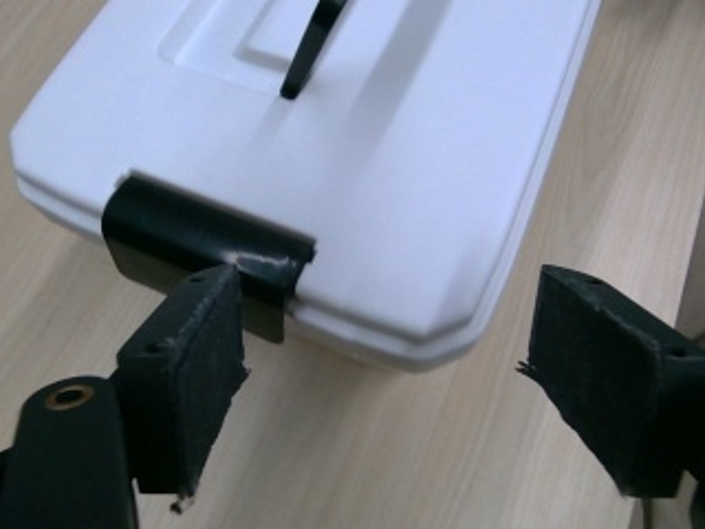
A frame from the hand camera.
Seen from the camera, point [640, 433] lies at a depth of three inches.
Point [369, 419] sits ten inches from the camera.
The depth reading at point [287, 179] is six inches.
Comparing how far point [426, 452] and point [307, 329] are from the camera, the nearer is point [307, 329].
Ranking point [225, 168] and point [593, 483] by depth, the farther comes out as point [593, 483].
